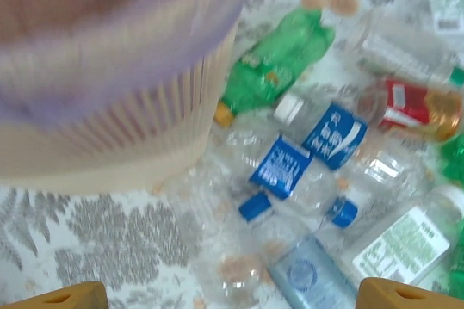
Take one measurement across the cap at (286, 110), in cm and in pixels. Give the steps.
Actual size ≈ 3.1 cm
Endpoints: (279, 121), (296, 96)
Size in the image = √((296 − 279)² + (121 − 96)²) = 30 px
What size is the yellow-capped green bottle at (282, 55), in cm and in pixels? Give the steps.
Actual size ≈ 15.9 cm
Endpoints: (215, 119), (321, 19)
Size in the image = √((321 − 215)² + (119 − 19)²) = 146 px
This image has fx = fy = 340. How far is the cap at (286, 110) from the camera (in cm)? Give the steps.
Depth = focal length × actual size / size in the image = 340 × 3.1 / 30 = 35.1 cm
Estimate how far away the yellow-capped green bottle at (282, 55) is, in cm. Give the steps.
Depth = focal length × actual size / size in the image = 340 × 15.9 / 146 = 37.0 cm
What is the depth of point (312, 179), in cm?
33.7
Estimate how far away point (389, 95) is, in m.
0.348
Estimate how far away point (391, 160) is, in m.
0.344
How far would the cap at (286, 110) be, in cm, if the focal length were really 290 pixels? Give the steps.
Depth = focal length × actual size / size in the image = 290 × 3.1 / 30 = 30.0 cm
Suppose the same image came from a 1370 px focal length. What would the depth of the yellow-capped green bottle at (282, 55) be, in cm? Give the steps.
Depth = focal length × actual size / size in the image = 1370 × 15.9 / 146 = 149.2 cm
